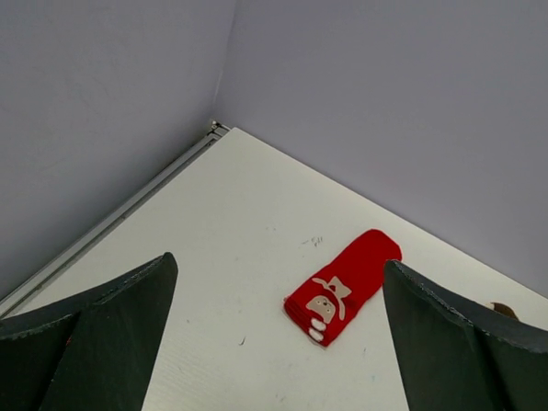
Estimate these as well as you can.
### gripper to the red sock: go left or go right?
right

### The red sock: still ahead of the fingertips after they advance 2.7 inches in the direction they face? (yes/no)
yes

